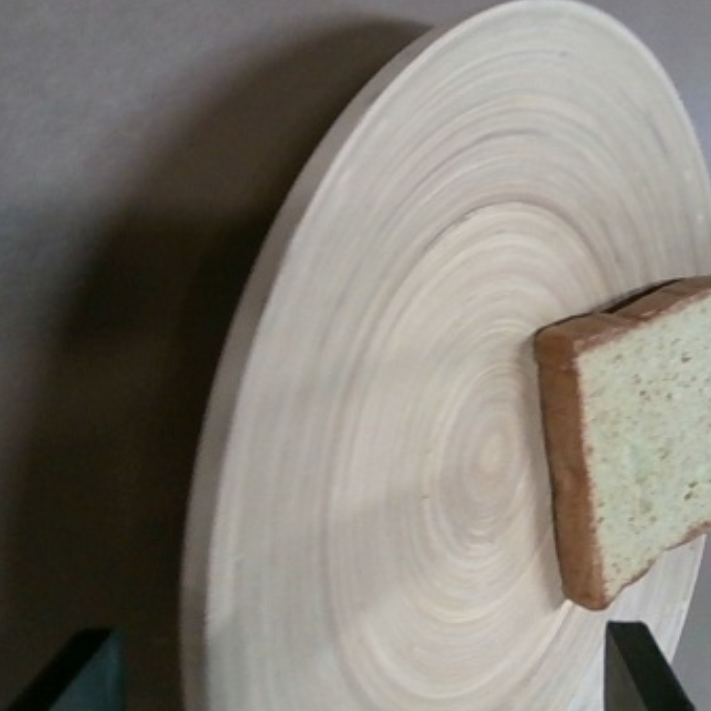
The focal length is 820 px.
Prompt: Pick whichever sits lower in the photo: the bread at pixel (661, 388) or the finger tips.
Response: the finger tips

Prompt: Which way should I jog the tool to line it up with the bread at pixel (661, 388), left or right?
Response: right

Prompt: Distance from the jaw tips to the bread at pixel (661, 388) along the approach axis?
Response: 163 mm

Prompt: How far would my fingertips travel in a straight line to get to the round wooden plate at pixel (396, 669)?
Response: 95 mm

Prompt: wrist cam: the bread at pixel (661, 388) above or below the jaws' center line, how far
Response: 26 mm up

